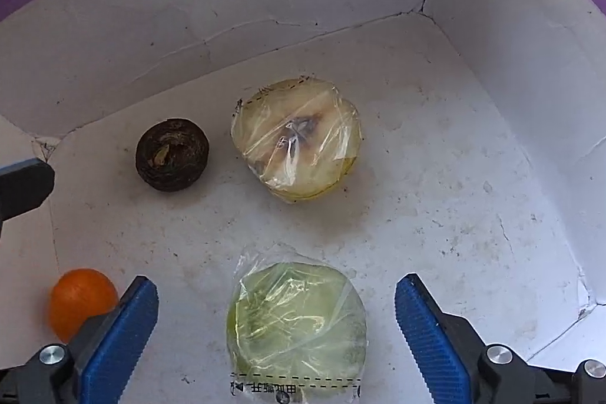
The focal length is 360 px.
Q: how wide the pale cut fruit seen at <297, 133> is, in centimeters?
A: 5.7 centimeters
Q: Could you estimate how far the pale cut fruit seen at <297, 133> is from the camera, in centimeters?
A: 16.7 centimeters
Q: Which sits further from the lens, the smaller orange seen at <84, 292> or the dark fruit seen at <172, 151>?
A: the dark fruit
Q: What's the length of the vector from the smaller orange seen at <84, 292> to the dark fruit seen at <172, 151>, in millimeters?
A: 83 millimeters
